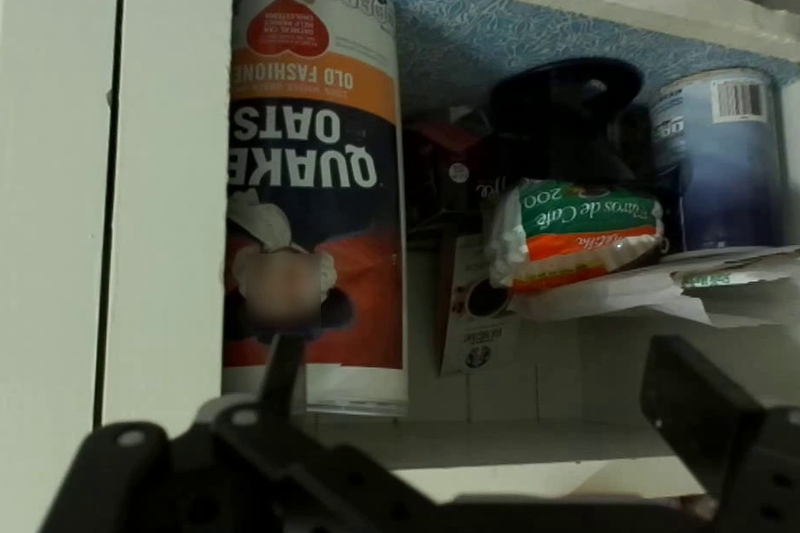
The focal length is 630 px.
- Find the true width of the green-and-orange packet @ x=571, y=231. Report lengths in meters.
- 0.116 m, roughly.
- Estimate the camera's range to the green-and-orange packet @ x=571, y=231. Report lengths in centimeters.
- 42.2 cm.
